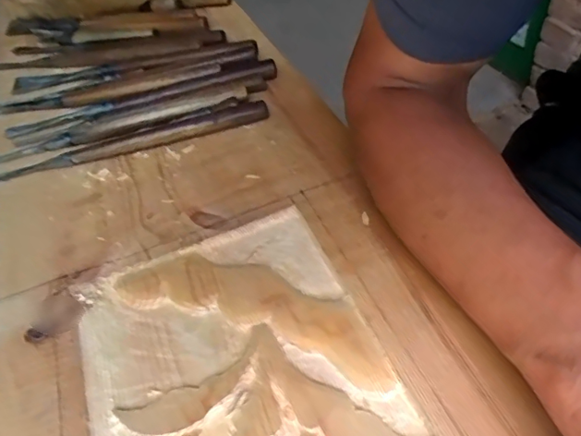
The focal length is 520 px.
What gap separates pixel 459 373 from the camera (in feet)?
0.910

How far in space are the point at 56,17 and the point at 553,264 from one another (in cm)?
67.0

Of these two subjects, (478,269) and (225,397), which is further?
(225,397)

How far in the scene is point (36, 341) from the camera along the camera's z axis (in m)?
0.326

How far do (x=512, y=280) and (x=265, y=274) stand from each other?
159 mm

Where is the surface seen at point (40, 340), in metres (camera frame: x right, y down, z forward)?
(-0.157, 0.077, 0.325)

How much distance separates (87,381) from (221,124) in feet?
0.786

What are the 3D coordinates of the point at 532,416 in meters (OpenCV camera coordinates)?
(0.121, 0.099, 0.260)

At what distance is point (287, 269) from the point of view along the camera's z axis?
352mm

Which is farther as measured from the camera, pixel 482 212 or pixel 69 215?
pixel 69 215

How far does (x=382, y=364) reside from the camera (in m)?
0.290

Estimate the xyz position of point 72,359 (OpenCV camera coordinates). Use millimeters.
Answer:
(-132, 86, 313)

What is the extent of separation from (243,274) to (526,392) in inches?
7.13

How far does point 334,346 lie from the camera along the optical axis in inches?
11.83

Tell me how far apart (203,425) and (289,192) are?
0.588 feet

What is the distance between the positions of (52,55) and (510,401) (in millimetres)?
586

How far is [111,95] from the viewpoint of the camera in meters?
0.513

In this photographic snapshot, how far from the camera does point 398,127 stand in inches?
12.10

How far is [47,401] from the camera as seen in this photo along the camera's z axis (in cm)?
29.2

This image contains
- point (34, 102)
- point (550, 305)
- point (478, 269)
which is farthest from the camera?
point (34, 102)

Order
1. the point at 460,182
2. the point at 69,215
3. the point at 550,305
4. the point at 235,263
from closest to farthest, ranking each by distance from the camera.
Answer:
the point at 550,305 < the point at 460,182 < the point at 235,263 < the point at 69,215

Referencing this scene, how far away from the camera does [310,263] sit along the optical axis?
35.5cm

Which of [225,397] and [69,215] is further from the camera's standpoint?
[69,215]
